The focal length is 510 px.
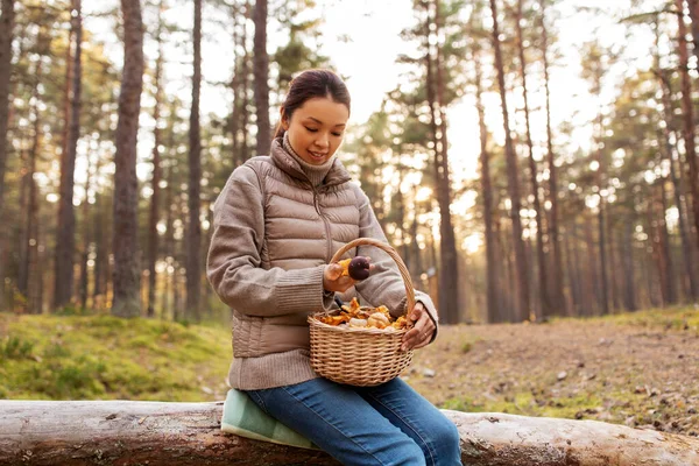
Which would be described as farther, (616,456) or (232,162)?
(232,162)

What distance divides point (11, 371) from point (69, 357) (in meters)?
0.75

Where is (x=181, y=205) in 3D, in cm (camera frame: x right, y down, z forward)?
(-980, -159, 2945)

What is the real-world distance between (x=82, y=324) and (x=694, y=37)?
11.1 metres

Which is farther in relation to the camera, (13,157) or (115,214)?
(13,157)

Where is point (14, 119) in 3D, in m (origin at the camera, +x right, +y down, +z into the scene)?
(-12.63, -4.28, 19.06)

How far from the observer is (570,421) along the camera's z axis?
304cm

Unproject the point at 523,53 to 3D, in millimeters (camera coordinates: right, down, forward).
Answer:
(5758, -5951, 16719)

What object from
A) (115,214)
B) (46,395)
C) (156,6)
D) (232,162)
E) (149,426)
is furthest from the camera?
(232,162)

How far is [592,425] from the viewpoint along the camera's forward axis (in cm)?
298

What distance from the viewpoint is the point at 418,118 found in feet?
57.8

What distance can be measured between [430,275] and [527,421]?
13.4 meters

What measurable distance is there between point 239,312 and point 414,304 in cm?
79

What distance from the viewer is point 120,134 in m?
8.72

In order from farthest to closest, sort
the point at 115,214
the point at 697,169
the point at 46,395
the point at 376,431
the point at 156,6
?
the point at 156,6 > the point at 697,169 > the point at 115,214 > the point at 46,395 > the point at 376,431

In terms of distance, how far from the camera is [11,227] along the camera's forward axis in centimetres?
2567

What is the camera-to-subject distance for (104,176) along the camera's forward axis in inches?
1078

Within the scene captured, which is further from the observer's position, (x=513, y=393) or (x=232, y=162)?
(x=232, y=162)

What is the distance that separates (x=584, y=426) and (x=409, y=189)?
26675 mm

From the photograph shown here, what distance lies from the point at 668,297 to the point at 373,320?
2293cm

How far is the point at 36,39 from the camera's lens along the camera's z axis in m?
13.1

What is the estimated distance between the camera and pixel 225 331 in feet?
36.8

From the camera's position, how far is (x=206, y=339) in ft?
28.1
